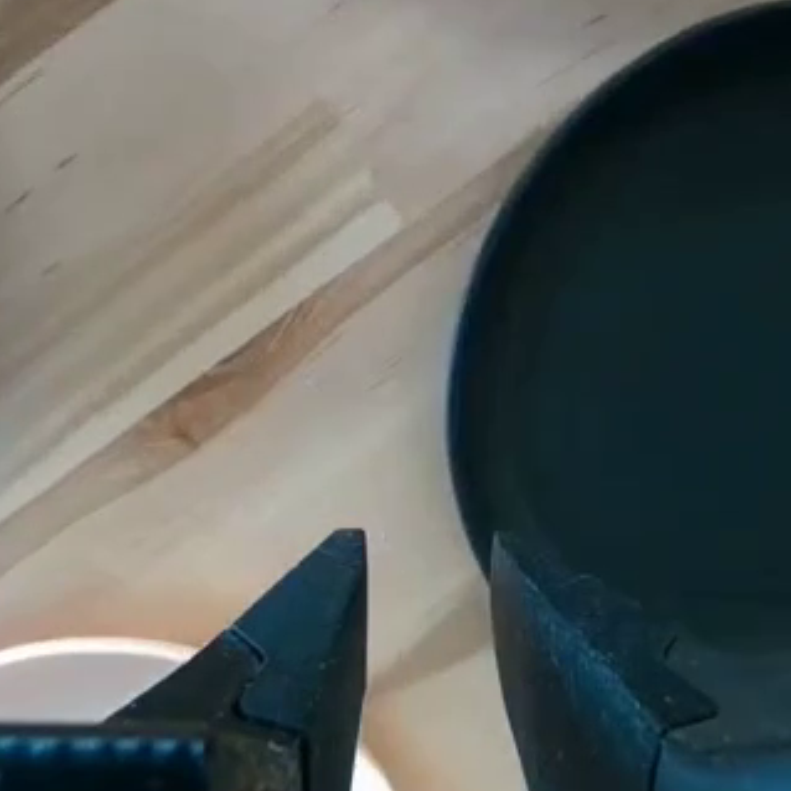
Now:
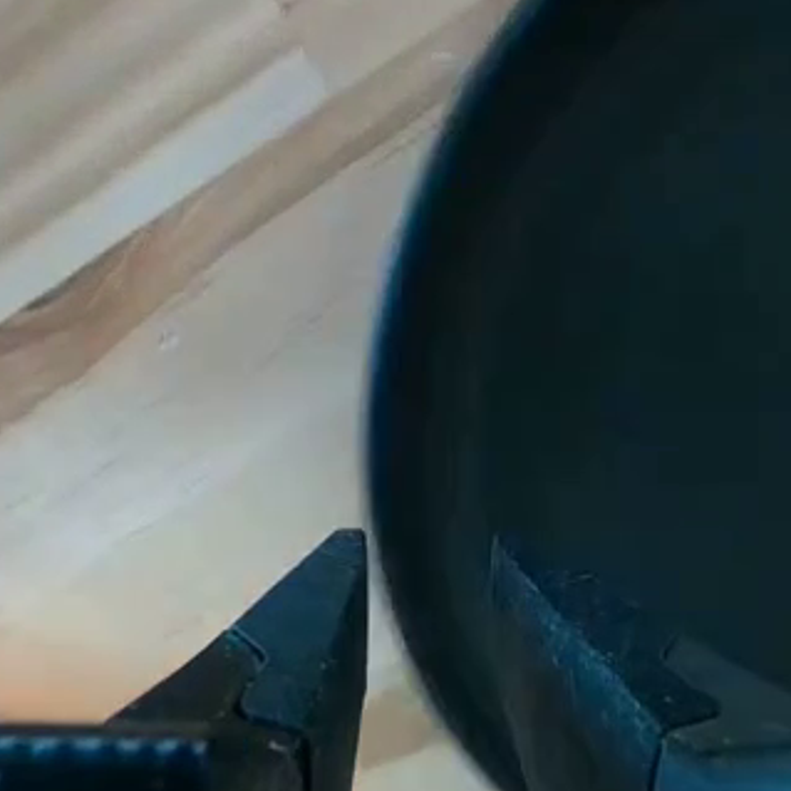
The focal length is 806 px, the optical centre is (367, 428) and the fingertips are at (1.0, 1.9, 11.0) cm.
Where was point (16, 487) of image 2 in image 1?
[207, 482]
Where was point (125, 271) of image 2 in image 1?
[280, 338]
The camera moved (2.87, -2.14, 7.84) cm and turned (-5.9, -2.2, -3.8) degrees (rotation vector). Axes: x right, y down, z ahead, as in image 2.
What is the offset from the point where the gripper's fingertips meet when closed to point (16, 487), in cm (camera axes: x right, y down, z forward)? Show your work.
Match in image 1: (207, 482)
Lens distortion: small
With the camera's turn undone = (207, 482) rotated by (5.9, 2.2, 3.8) degrees = (239, 389)
Shift in x = 239 − 16 = 223 px
Pixels from centre = 239 − 367 = -128 px
Depth = (focal length × move right − pixels from centre × move ahead) ÷ shift = (806 × 2.87 − (-128) × 7.84) ÷ 223 = (2313.22 − (-1003.52)) ÷ 223 = 3316.74 ÷ 223 = 14.9 cm
Right of the camera = (x − centre x) × depth ÷ focal length = (16 − 367) × 14.9 ÷ 806 = -6.5 cm
Down from the camera = (y − centre y) × depth ÷ focal length = (487 − 428) × 14.9 ÷ 806 = 1.1 cm
From the fingertips = (right, down, depth) − fingertips = (-6.5, 1.1, 14.9) − (1.0, 1.9, 11.0) = (-7.5, -0.8, 3.9) cm
Would closing now pinch that exact spot? no
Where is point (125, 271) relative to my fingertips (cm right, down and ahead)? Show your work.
Match in image 1: (280, 338)
Lens distortion: small
With the camera's turn undone = (280, 338) rotated by (5.9, 2.2, 3.8) degrees = (319, 249)
Shift in x = 319 − 125 = 194 px
Pixels from centre = 319 − 367 = -48 px
Depth = (focal length × move right − pixels from centre × move ahead) ÷ shift = (806 × 2.87 − (-48) × 7.84) ÷ 194 = (2313.22 − (-376.32)) ÷ 194 = 2689.54 ÷ 194 = 13.9 cm
Right of the camera = (x − centre x) × depth ÷ focal length = (125 − 367) × 13.9 ÷ 806 = -4.2 cm
Down from the camera = (y − centre y) × depth ÷ focal length = (271 − 428) × 13.9 ÷ 806 = -2.7 cm
From the fingertips = (right, down, depth) − fingertips = (-4.2, -2.7, 13.9) − (1.0, 1.9, 11.0) = (-5.2, -4.6, 2.9) cm
Would closing now pinch that exact spot? no
